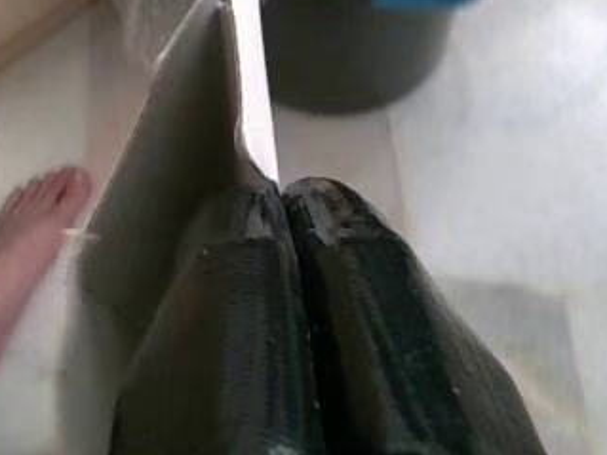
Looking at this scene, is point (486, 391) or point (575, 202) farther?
point (575, 202)

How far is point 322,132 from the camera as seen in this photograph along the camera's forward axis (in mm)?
812

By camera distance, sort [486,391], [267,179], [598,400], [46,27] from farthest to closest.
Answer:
[46,27] > [598,400] > [267,179] > [486,391]

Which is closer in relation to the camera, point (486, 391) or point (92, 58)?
point (486, 391)

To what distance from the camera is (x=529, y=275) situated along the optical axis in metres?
0.747

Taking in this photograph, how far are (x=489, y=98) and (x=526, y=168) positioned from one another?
0.083m

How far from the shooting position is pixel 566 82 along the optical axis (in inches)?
31.56

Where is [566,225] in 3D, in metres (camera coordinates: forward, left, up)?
(0.757, -0.243, 0.004)

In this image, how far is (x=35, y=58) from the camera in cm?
87.9

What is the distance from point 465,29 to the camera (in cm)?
83.0

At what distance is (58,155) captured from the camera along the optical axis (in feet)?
2.761

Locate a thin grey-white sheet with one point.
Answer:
[164,155]

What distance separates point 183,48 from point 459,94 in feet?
2.375

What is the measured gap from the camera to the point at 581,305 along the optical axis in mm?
735

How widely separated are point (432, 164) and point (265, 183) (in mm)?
710

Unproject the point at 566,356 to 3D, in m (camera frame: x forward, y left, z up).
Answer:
(0.723, -0.228, -0.112)

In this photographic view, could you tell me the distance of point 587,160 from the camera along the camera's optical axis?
0.775 metres

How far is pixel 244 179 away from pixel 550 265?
2.271 feet
